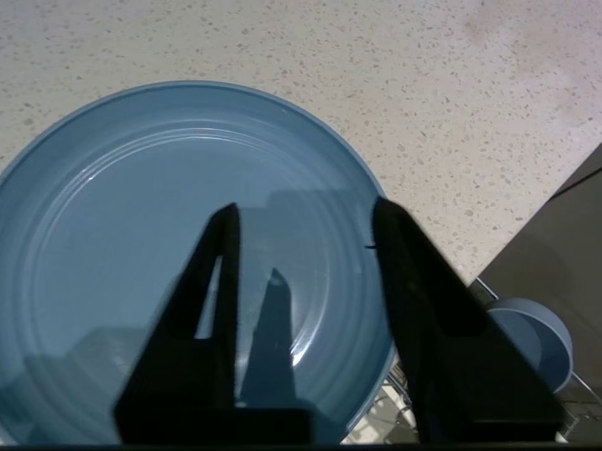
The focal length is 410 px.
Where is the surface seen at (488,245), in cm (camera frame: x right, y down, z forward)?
(10.4, 1.1, 23.4)

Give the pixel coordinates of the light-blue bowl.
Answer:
(537, 326)

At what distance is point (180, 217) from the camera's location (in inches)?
8.40

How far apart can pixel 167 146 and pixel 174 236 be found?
0.052m

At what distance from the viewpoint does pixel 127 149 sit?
0.218 m

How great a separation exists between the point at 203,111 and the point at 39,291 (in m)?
0.126

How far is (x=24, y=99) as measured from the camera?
23.1cm

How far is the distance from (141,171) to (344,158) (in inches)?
4.31

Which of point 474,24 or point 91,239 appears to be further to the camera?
point 474,24

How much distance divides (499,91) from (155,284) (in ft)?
0.804

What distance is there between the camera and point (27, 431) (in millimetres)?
160

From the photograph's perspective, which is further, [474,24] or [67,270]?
[474,24]

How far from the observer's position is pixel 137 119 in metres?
0.219

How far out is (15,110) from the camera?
22.8 cm

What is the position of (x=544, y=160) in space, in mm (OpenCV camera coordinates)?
(149, -40, 259)

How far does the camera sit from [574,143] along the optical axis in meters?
0.268

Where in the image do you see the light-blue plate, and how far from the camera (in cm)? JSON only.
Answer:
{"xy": [122, 207], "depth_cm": 21.1}

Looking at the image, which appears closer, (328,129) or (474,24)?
(328,129)

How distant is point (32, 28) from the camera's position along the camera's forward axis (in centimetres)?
24.6
